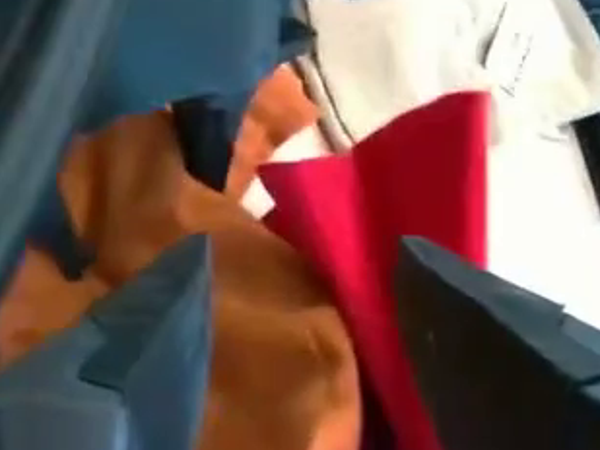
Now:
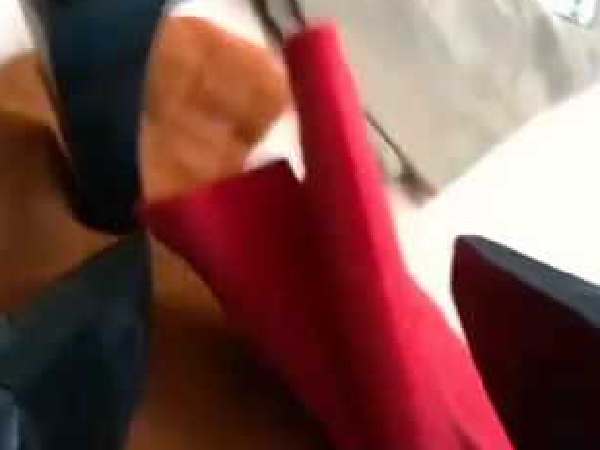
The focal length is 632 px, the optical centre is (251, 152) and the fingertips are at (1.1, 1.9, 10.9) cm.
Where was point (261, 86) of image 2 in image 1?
[292, 105]
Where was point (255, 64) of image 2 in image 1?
[289, 91]
